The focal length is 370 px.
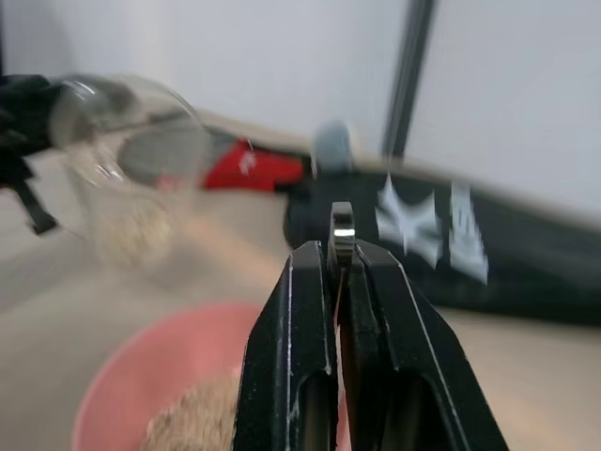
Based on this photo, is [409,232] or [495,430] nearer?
[495,430]

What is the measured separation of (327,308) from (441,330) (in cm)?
2.0

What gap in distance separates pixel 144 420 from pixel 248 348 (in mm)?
191

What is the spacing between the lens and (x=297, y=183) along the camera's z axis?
476 mm

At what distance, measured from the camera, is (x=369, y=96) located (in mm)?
784

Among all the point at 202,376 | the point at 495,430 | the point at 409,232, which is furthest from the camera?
the point at 409,232

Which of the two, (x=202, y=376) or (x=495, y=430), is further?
(x=202, y=376)

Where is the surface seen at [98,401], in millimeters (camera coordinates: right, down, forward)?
(-101, 91, 186)

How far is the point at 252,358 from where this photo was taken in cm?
6.0

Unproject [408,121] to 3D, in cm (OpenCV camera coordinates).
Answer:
(22.8, -20.8, 74.2)

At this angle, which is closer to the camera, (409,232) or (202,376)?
(202,376)

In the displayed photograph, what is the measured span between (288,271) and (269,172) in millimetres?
432

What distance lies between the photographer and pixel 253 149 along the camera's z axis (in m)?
0.563

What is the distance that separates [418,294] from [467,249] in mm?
326

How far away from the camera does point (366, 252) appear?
8.2 cm

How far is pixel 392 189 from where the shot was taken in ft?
1.532

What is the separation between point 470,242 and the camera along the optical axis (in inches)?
14.59

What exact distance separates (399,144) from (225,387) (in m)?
0.646

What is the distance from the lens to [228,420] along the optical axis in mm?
221

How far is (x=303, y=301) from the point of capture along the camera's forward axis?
0.066 m

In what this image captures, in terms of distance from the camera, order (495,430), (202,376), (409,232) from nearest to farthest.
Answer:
(495,430) → (202,376) → (409,232)

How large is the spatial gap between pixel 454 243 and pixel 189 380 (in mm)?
276

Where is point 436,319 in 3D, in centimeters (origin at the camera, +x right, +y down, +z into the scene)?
(2.4, 1.7, 6.4)
